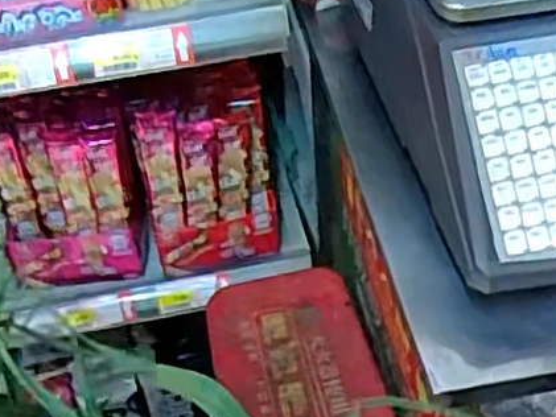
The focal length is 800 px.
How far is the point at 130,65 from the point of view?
2.438ft

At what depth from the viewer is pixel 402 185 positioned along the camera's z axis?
0.67 m

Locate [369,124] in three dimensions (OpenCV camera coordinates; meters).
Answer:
(0.087, -0.080, 0.761)

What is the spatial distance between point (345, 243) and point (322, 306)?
0.09 m

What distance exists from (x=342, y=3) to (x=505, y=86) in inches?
13.98

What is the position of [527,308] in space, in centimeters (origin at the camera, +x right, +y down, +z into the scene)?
(18.1, 7.2, 58.9)

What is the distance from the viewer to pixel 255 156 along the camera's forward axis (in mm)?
946

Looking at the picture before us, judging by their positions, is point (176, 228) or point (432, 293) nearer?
point (432, 293)

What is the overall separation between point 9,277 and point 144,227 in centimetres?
17.0

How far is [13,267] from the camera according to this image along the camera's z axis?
3.151 feet

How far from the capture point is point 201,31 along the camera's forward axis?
2.427ft

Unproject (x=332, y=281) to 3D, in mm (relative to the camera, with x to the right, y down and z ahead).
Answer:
(62, 84, 926)

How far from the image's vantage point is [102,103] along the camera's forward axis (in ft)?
2.93

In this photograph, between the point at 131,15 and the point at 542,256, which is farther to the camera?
the point at 131,15

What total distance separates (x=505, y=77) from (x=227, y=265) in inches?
20.29

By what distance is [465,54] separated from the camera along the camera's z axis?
56.1 centimetres

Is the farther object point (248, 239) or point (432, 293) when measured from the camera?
point (248, 239)

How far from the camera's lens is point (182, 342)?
1176mm

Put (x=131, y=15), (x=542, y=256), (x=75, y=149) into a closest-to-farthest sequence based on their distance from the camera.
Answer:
(x=542, y=256) < (x=131, y=15) < (x=75, y=149)

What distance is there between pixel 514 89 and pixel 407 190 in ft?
0.44

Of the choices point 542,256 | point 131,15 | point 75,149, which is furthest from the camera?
point 75,149

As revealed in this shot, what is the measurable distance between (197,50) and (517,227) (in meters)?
0.35

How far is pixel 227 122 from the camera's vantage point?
88.9cm
